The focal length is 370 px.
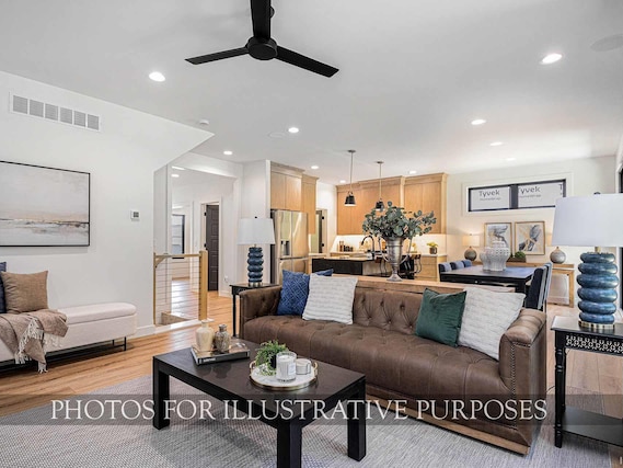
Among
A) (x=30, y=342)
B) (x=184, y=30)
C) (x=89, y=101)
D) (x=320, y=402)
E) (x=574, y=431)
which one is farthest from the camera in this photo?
(x=89, y=101)

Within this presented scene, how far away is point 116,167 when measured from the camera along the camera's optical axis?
170 inches

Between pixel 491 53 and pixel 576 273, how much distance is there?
576 centimetres

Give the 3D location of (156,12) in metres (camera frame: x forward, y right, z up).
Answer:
(2.50, -1.06, 1.50)

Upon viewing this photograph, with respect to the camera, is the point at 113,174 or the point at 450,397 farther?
the point at 113,174

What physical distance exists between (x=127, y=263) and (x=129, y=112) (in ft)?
5.93

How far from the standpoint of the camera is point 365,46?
9.70 feet

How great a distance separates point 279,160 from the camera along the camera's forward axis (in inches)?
282

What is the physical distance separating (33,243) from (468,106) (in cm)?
483

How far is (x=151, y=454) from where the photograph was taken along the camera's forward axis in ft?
6.87

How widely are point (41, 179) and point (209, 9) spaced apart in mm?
2585

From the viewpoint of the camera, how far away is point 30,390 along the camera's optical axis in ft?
9.69

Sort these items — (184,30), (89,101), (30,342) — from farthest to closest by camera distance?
1. (89,101)
2. (30,342)
3. (184,30)

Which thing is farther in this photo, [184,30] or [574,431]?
[184,30]

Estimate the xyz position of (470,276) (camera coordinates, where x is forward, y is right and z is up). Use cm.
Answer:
(490, 204, -55)

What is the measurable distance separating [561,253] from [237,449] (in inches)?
279

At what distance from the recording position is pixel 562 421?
229cm

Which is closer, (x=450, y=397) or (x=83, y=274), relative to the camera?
(x=450, y=397)

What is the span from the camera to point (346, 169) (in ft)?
26.1

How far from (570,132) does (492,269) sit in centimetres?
215

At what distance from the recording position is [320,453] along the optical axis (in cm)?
215

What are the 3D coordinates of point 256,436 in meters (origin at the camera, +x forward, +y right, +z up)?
(2.31, -0.34, -1.26)

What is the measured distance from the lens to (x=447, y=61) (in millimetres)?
3211
